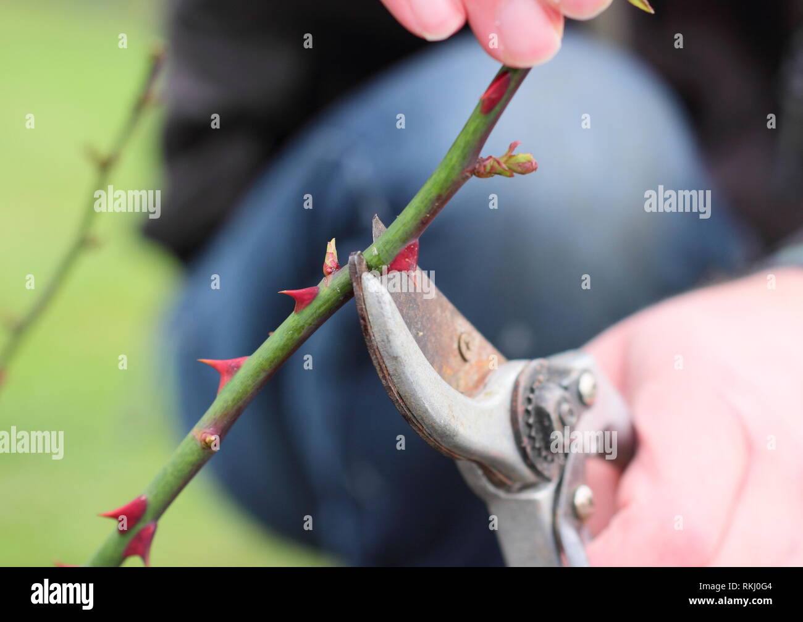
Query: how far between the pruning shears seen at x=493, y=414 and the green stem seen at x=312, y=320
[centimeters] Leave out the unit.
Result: 7.3
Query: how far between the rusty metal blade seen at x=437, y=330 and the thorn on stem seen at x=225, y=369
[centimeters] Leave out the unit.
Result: 5.6
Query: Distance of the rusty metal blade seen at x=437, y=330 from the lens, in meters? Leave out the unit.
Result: 0.307
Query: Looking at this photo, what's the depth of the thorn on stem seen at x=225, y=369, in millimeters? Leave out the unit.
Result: 277
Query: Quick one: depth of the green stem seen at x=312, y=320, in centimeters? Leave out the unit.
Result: 26.3
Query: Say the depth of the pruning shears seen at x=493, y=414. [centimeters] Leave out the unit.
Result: 31.8
